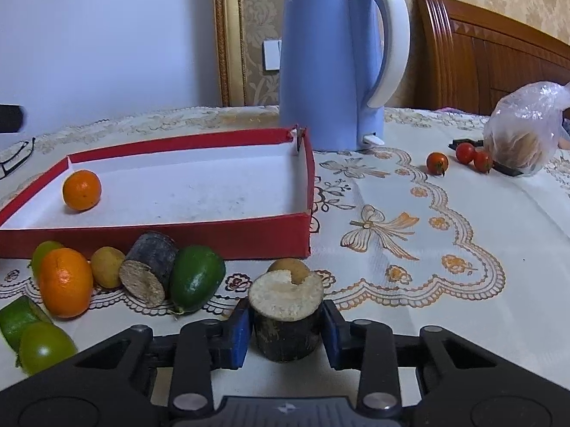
Which way would you flick the blue kettle, right or left from the camera's view, to widen its gap to the green fruit seen at <199, 270>?

Right.

Which one would leave less free room on a small plate if set down on it, the green fruit seen at <199, 270> or the blue kettle?

The blue kettle.

Is the claim 'the blue kettle is nearer the camera than the green fruit seen at <199, 270>' true?

No.

If a tool must reach the blue kettle from the side not facing the green fruit seen at <199, 270>, is that left or right, from the camera's view?

Right.

Which fits the blank to make this false, farther from or closer to: 'the green fruit seen at <199, 270> is ___ the camera than the blue kettle'?

Farther from.

If you pull the plastic bag seen at <523, 130> toward the centre of the photo, on which side of it are you, right or left?

Left.

